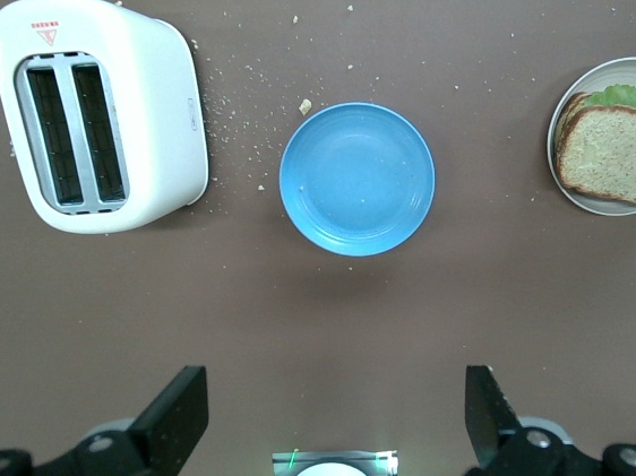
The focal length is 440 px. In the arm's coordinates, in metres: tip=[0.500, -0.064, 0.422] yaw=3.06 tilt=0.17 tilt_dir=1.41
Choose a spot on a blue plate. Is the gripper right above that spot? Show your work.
Blue plate: pixel (358, 171)
Spot straight below the gripper: (361, 175)
Error right in the picture ≈ -0.004 m
Error up in the picture ≈ 0.005 m
Picture right, in the arm's axes = (cos(yaw), sin(yaw)) = (cos(3.06), sin(3.06)) = (-0.997, 0.082)
Picture up, in the arm's axes = (-sin(yaw), cos(yaw)) = (-0.082, -0.997)
Move = error right × picture right + error up × picture up = -0.004 × (-0.997, 0.082) + 0.005 × (-0.082, -0.997) = (0.004, -0.005) m
New position = tip + move = (0.500, -0.064) + (0.004, -0.005) = (0.504, -0.069) m
Distance to move = √(0.004² + (-0.005)²) = 0.006 m
Lined up (within 0.02 m)? 0.006 < 0.02, so yes
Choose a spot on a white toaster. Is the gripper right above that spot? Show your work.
White toaster: pixel (99, 88)
Spot straight below the gripper: (361, 175)
Error right in the picture ≈ -0.245 m
Error up in the picture ≈ 0.114 m
Picture right, in the arm's axes = (cos(yaw), sin(yaw)) = (cos(3.06), sin(3.06)) = (-0.997, 0.082)
Picture up, in the arm's axes = (-sin(yaw), cos(yaw)) = (-0.082, -0.997)
Move = error right × picture right + error up × picture up = -0.245 × (-0.997, 0.082) + 0.114 × (-0.082, -0.997) = (0.235, -0.134) m
New position = tip + move = (0.500, -0.064) + (0.235, -0.134) = (0.735, -0.198) m
Distance to move = √(0.235² + (-0.134)²) = 0.271 m
Lined up (within 0.02 m)? 0.271 ≥ 0.02, so no
